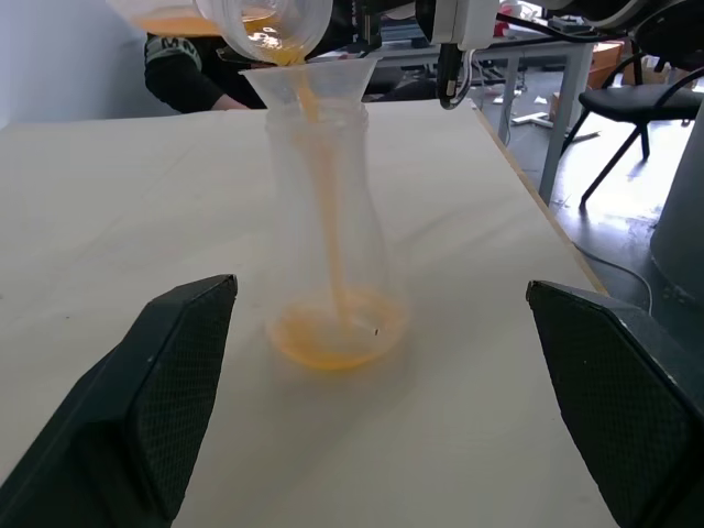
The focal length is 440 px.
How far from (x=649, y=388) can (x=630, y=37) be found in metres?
0.37

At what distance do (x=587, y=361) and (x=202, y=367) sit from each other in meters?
0.07

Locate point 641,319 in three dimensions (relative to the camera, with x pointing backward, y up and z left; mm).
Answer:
(-71, -9, -49)

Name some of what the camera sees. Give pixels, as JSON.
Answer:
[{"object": "funnel", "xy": [306, 84]}, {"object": "bottle", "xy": [330, 237]}, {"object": "orange liquid", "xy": [329, 213]}, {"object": "black chair", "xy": [638, 98]}]

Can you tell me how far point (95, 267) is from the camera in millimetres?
355

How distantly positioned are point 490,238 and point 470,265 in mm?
47

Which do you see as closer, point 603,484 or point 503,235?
point 603,484

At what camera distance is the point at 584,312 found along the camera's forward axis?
79mm

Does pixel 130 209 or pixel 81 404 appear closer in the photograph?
pixel 81 404

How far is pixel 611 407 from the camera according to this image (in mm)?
71

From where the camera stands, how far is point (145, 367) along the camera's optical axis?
6.2 cm

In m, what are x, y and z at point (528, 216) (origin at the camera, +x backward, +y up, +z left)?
(-0.387, 0.044, -0.160)

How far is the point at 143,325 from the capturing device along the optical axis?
71 mm

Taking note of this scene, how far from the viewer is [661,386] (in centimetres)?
6.1

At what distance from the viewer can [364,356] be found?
0.803 ft

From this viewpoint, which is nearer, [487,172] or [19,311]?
[19,311]

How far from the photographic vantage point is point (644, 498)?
64 millimetres

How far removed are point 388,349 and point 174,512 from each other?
19.0 centimetres
